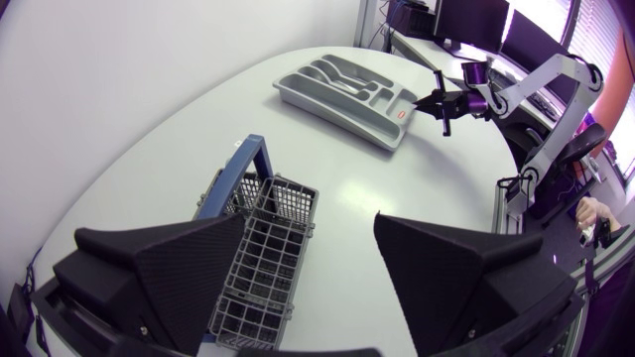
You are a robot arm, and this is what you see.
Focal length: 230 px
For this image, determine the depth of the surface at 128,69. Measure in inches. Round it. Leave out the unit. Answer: 15
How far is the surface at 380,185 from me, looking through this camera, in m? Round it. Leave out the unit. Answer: 0.45
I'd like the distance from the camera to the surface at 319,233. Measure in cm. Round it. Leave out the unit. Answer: 38
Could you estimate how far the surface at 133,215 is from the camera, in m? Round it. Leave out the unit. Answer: 0.36
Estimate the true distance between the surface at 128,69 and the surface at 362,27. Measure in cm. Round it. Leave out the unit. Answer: 92
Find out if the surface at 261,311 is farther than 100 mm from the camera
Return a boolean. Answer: True
